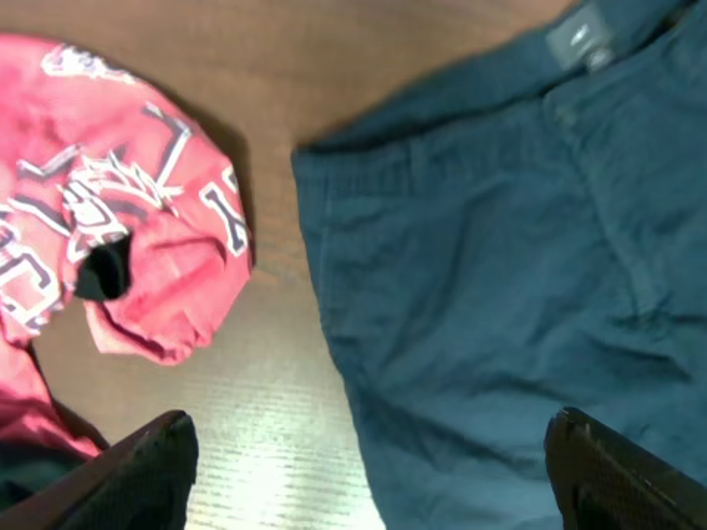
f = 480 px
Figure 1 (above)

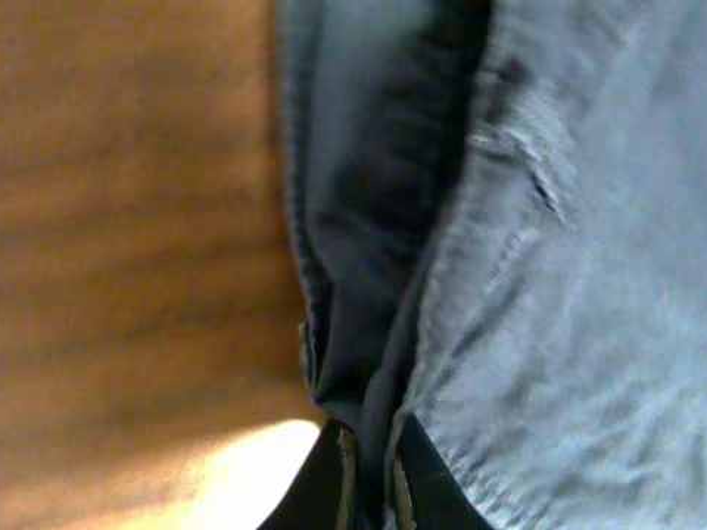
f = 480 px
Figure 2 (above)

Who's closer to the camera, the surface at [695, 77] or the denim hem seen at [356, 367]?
the denim hem seen at [356, 367]
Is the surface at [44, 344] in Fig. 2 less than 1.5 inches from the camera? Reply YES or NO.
NO
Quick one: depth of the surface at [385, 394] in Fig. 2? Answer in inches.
4.1 inches
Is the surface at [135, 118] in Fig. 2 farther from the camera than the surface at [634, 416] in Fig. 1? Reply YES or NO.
NO
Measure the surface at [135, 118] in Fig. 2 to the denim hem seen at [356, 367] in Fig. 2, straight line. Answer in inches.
2.5 inches
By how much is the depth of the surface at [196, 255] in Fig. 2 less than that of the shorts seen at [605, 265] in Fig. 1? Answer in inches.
10.0 inches
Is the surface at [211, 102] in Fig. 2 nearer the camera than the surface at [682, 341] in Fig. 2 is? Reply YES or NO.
YES
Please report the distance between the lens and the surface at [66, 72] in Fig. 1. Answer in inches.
12.5 inches
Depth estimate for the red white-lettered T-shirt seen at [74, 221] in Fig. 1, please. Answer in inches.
11.3 inches
